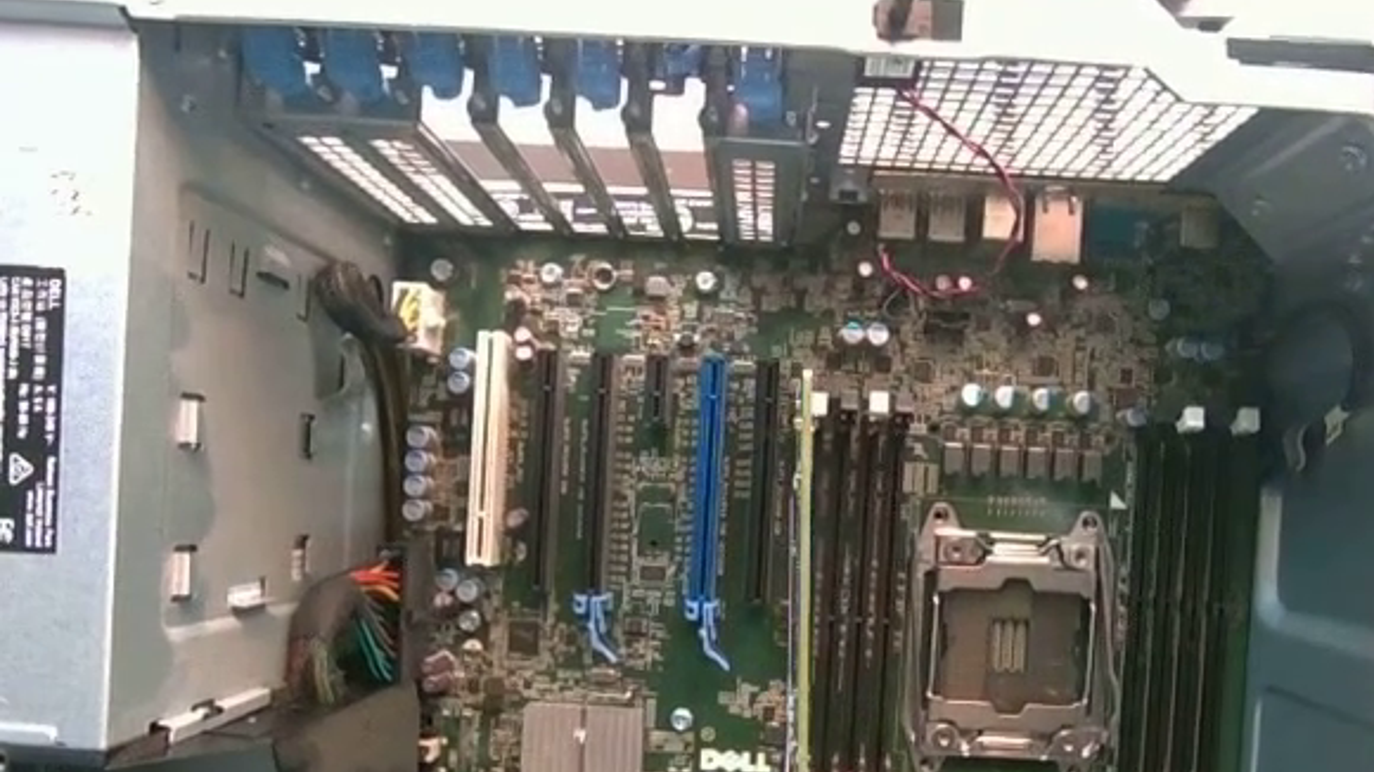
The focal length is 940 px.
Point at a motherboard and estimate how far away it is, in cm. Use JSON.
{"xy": [830, 552], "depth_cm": 35.1}
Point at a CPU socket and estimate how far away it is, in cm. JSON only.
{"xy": [1003, 640], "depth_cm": 35.0}
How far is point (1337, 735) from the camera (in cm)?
29.9
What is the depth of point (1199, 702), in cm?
35.0
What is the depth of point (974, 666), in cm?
35.0
